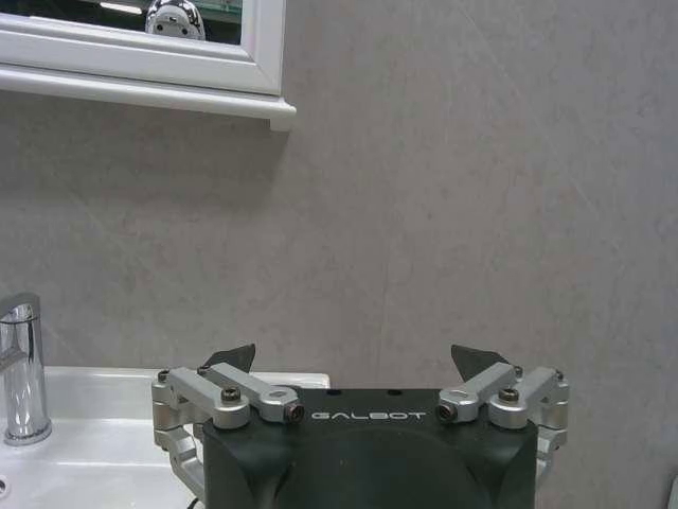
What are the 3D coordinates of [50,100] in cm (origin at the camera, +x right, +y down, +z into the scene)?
(-37.4, -20.9, 54.4)

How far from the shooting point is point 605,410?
2.460ft

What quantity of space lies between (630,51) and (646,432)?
2.250 ft

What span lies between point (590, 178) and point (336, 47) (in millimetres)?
466

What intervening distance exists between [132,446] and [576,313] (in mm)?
729

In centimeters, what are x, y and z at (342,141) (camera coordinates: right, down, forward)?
(1.7, -17.0, 60.6)

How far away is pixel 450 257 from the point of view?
2.165 ft

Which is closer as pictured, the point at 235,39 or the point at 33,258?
the point at 235,39

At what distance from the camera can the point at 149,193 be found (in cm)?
57.9

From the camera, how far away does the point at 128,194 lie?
22.65 inches

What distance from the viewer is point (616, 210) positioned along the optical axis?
693 mm

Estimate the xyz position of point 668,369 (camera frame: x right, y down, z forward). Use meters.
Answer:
(0.632, 0.210, 0.756)

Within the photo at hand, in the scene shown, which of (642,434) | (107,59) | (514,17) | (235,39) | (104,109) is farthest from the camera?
(642,434)

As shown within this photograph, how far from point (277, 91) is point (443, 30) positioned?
11.71 inches

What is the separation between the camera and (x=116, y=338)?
23.74 inches

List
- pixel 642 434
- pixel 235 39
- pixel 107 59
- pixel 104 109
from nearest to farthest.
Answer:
pixel 107 59, pixel 235 39, pixel 104 109, pixel 642 434

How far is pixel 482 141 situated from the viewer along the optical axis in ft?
2.096

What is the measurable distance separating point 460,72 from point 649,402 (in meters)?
0.701

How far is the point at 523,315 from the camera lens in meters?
0.695

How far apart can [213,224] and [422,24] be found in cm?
42.1

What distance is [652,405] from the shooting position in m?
0.764
